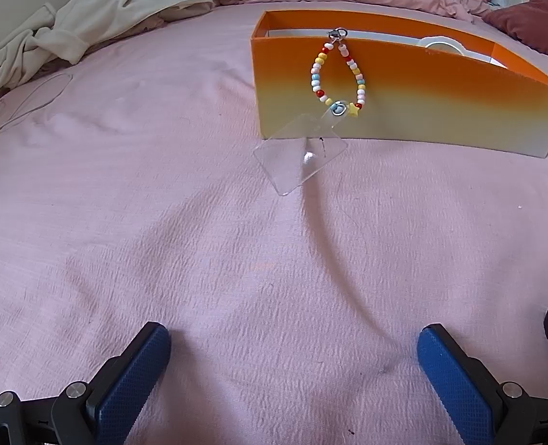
Q: Can you tell if the point at (386, 282) is more than 0.05 meters away from the camera?
A: Yes
Q: From the camera's point of view, is the point at (132, 38) or the point at (346, 217) farther away?
A: point at (132, 38)
Q: Distance of the point at (307, 241) from the lens in m?
A: 0.119
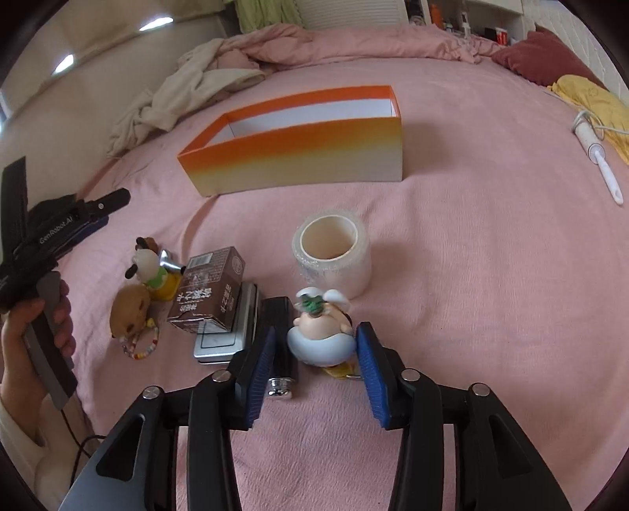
Q: Can you tell if the point at (486, 215) is more than 0.34 meters away from the camera?
A: No
Q: From the camera's point of view, is the point at (495, 287) or the point at (187, 228) farther away?
A: point at (187, 228)
Q: Distance of the point at (494, 161) from the lens in m?
A: 0.183
